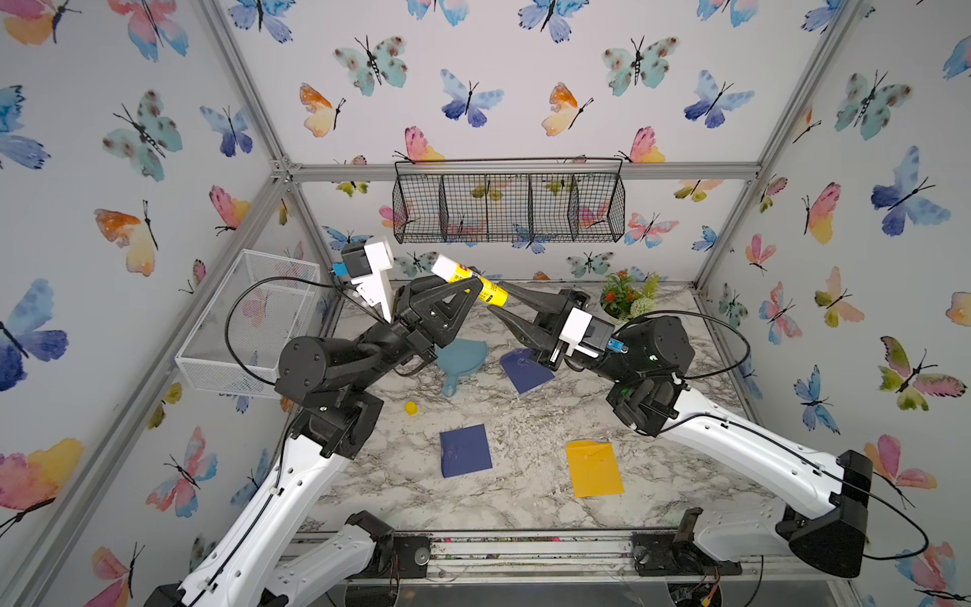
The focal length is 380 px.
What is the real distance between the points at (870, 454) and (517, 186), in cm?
90.0
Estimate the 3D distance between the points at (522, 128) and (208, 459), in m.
0.965
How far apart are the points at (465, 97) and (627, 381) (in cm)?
72.0
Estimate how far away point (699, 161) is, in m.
0.951
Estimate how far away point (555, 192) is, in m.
0.993
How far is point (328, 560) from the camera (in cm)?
55.5
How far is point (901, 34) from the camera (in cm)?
72.9
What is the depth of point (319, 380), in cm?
37.1
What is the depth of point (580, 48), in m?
0.782
